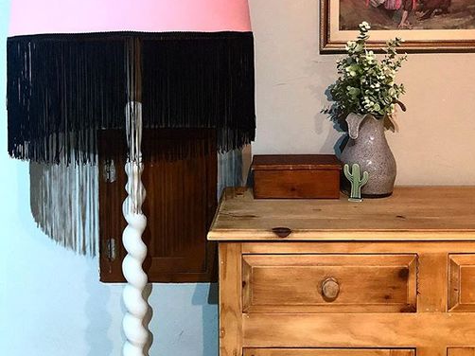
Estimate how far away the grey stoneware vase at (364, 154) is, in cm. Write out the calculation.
Edge pixels: (354, 114), (378, 197)
Actual span: about 22.3 cm
Apparent span = sqrt((378 - 354)^2 + (197 - 114)^2) = 86 px
Focal length: about 560 px
Distance from the camera = focal length * actual span / apparent span = 560 * 22.3 / 86 = 145.2 cm
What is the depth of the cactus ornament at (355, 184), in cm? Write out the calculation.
Edge pixels: (355, 163), (355, 201)
Actual span: about 9.4 cm
Apparent span = 201 - 163 = 38 px
Distance from the camera = focal length * actual span / apparent span = 560 * 9.4 / 38 = 138.5 cm
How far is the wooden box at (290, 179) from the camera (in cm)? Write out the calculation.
Edge pixels: (251, 177), (340, 177)
Actual span: about 22.1 cm
Apparent span = 340 - 251 = 89 px
Distance from the camera = focal length * actual span / apparent span = 560 * 22.1 / 89 = 139.1 cm
